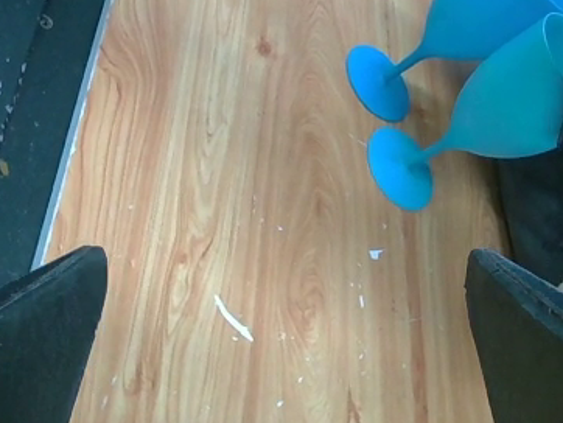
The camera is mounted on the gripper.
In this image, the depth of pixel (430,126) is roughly 550 mm.
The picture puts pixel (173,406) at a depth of 313 mm.
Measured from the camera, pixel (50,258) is 303 mm away.
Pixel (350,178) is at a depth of 457 mm.
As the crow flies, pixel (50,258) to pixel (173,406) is 96 mm.
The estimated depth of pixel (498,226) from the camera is 561 mm.
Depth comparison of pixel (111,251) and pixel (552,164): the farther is pixel (552,164).
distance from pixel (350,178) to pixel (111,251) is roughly 201 mm
